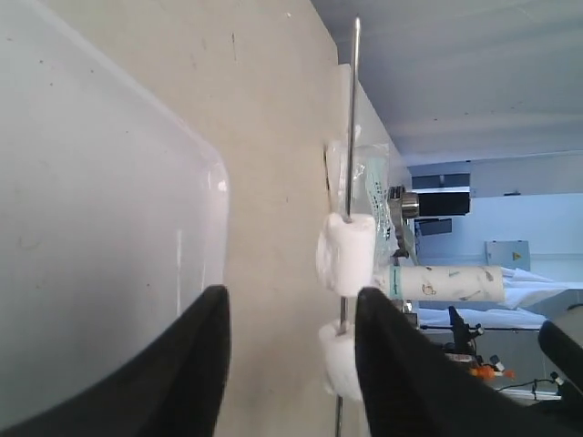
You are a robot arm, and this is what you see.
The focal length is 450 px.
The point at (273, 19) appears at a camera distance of 51 cm.
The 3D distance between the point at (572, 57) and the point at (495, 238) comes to 350 cm.
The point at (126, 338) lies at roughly 23 cm from the camera.
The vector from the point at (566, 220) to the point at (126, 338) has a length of 447 cm.
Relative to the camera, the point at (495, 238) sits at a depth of 424 cm.
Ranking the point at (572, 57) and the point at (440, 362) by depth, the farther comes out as the point at (572, 57).
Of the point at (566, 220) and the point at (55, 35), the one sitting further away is the point at (566, 220).
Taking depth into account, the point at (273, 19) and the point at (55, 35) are 35 cm apart.
